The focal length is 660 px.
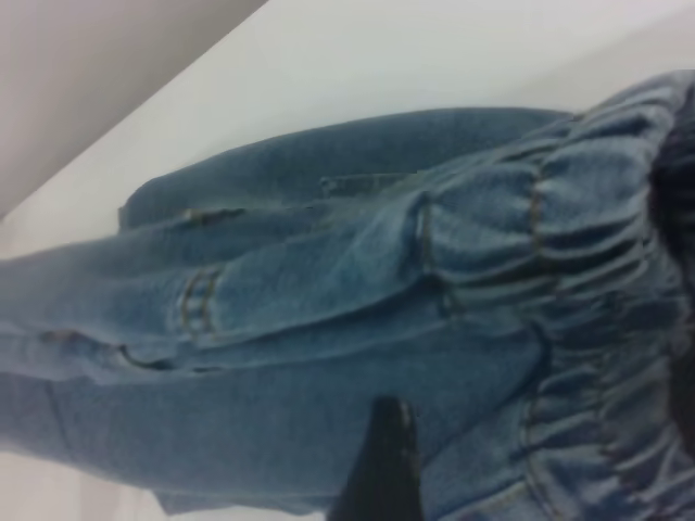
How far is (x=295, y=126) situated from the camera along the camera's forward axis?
0.409 metres

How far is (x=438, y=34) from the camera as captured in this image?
1.063 ft

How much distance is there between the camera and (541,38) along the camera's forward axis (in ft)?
0.905

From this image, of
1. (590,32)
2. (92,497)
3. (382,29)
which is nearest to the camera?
(590,32)

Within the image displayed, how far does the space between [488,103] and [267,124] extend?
18.0 centimetres

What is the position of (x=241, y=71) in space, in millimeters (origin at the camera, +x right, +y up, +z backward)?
(-72, 139, -471)

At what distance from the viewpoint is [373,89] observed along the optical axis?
13.99 inches

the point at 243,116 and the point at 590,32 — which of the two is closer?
the point at 590,32

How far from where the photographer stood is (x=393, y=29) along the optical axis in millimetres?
350

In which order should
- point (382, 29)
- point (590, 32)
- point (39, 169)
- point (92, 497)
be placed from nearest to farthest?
1. point (590, 32)
2. point (382, 29)
3. point (92, 497)
4. point (39, 169)

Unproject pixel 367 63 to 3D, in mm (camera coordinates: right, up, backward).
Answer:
(14, 112, -363)

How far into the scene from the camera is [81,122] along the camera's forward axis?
70.3cm

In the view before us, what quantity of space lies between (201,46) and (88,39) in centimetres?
9.3

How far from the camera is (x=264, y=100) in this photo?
44.2 cm

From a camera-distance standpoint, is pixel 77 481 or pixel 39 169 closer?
pixel 77 481

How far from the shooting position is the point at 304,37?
0.416 m

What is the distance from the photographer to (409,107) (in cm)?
33.3

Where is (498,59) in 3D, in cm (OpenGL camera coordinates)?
(6.9, 9.1, -29.2)

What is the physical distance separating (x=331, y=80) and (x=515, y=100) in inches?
5.31

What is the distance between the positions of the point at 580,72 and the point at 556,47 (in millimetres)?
17

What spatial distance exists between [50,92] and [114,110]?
0.064 metres

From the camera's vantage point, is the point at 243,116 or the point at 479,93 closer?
the point at 479,93
